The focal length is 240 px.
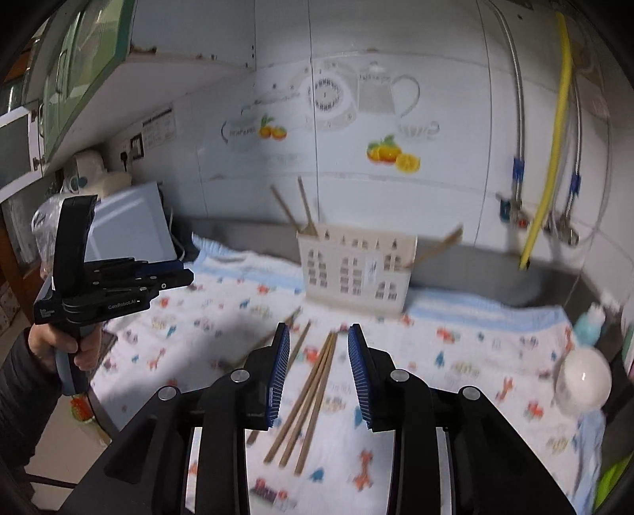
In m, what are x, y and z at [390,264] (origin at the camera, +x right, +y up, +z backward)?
(0.115, 0.007, -0.364)

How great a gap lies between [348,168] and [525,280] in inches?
17.38

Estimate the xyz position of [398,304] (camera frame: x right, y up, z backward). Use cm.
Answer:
(14.3, -6.1, -40.3)

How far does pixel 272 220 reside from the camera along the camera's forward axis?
557mm

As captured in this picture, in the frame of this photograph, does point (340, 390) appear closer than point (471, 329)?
Yes

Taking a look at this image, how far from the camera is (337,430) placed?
25.6 centimetres

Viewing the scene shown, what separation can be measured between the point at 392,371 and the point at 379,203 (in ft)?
1.365

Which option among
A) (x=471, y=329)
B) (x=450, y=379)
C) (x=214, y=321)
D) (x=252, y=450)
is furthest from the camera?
(x=214, y=321)

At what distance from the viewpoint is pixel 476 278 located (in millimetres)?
423

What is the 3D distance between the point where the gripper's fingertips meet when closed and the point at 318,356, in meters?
0.250

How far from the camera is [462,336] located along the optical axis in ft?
1.197

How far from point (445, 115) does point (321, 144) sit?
24.2 centimetres

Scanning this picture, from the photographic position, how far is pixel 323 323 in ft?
1.393

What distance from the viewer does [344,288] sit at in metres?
0.419

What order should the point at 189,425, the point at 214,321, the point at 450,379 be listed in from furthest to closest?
1. the point at 214,321
2. the point at 450,379
3. the point at 189,425

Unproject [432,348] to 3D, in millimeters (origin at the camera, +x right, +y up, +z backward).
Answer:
(192, -129, -355)

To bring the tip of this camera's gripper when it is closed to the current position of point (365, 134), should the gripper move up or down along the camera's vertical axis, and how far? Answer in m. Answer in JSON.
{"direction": "up", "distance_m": 0.281}

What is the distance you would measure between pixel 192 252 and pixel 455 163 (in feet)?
2.373

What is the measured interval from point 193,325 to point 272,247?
0.819 ft

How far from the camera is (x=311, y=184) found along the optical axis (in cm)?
47.8

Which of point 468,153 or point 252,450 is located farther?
point 468,153

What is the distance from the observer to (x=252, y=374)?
0.080 m

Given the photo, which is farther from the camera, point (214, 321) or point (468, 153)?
point (214, 321)

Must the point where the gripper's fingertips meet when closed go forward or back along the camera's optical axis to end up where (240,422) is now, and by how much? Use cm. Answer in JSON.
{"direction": "back", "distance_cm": 7.1}

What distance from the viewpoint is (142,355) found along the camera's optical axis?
0.349 m

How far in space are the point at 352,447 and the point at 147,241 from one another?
643 millimetres

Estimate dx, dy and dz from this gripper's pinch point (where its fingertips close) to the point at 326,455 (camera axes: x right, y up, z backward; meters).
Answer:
(0.011, -0.184, -0.099)
